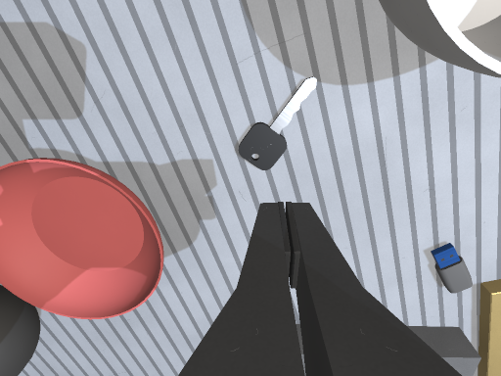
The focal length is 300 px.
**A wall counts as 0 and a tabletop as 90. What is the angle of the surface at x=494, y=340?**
88°.

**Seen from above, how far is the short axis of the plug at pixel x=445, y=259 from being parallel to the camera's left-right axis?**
37°.

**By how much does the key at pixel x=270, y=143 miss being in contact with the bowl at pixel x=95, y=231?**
55 millimetres.

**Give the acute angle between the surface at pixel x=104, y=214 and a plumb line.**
90°.

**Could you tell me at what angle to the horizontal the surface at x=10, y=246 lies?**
49°.

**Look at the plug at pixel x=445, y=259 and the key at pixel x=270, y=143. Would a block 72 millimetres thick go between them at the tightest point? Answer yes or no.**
Yes.

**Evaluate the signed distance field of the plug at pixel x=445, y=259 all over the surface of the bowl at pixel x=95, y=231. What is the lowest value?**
157 millimetres.

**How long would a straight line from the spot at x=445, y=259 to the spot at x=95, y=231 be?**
210 millimetres.

